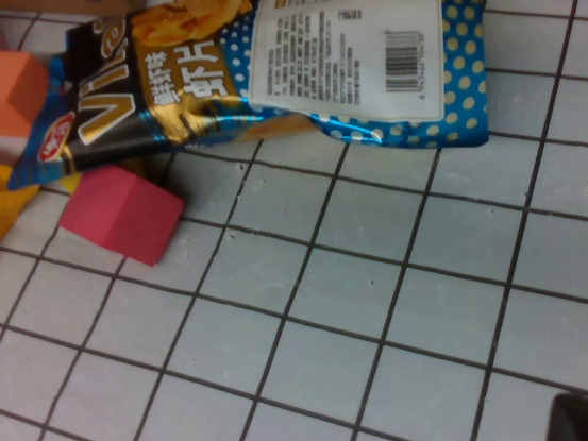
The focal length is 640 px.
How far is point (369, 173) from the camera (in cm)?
32.2
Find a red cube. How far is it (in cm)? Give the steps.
Position in the image: (120, 211)
Edge pixels: (106, 248), (139, 176)
Size in pixels = √((139 − 106)² + (248 − 176)²) = 79 px
True size ≈ 3.5 cm
Distance from the camera = focal length × true size / size in pixels = 640 × 3.5 / 79 = 28.4 cm
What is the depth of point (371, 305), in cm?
29.3
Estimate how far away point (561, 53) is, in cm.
33.1
